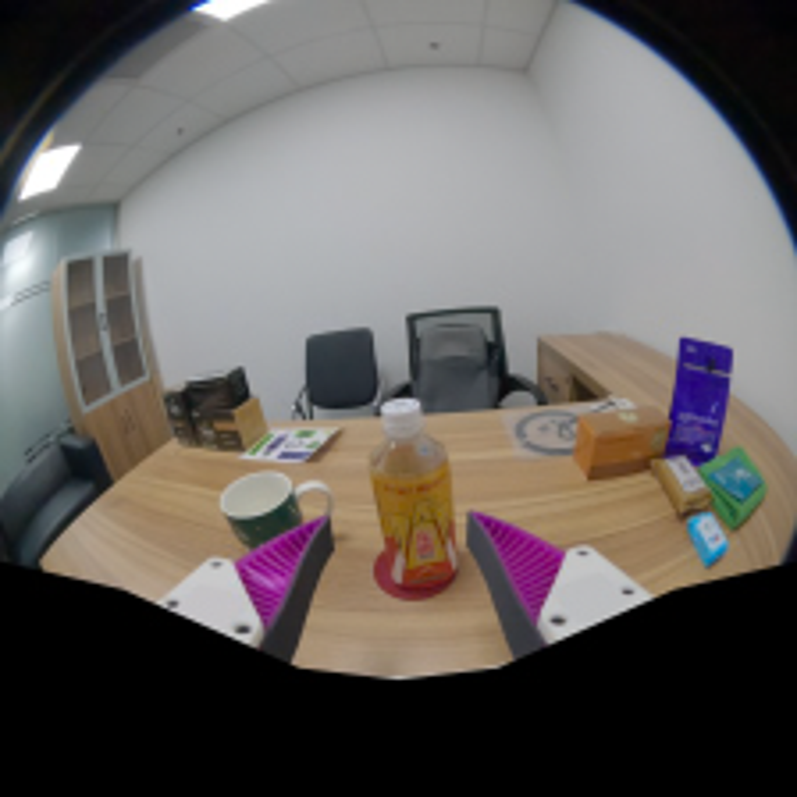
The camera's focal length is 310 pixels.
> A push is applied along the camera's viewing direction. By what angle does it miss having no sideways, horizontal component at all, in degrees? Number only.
70
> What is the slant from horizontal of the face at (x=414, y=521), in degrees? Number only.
89
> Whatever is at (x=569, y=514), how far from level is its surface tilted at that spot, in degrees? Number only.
0
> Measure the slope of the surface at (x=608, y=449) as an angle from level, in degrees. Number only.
90
